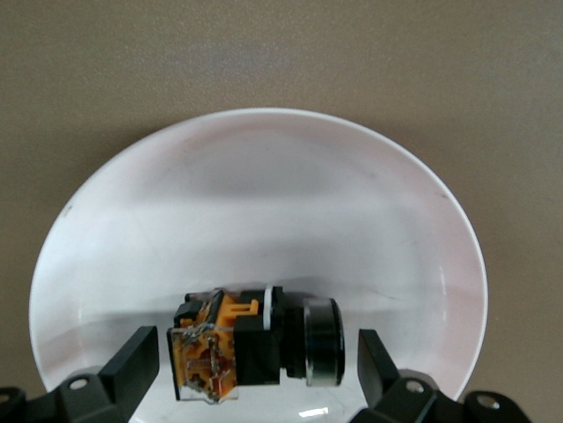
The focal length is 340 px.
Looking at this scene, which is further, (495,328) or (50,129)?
(495,328)

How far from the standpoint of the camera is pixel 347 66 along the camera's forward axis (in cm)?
13.0

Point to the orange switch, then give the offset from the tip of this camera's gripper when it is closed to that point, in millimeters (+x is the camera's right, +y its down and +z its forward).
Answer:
(255,343), offset (0, -11, -37)

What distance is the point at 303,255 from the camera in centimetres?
14.8

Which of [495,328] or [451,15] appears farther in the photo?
[495,328]

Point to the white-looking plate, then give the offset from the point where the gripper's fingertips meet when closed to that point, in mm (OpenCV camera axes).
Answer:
(264, 195), offset (3, -67, -25)

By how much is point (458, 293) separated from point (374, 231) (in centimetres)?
4.8

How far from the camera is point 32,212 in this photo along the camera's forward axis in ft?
0.449

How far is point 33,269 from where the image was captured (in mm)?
144

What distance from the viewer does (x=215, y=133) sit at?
12.5 cm

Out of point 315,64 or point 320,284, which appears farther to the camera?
point 320,284

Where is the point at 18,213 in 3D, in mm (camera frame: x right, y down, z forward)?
(-107, 0, 137)

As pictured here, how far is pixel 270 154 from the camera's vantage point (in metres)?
0.133

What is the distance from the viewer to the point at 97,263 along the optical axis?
13.9 cm

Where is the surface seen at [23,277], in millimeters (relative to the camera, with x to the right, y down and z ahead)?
(-111, 27, 144)

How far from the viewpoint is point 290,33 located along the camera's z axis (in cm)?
12.6

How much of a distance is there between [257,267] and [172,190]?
0.048 meters

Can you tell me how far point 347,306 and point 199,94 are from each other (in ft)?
0.364

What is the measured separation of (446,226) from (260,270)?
0.262ft
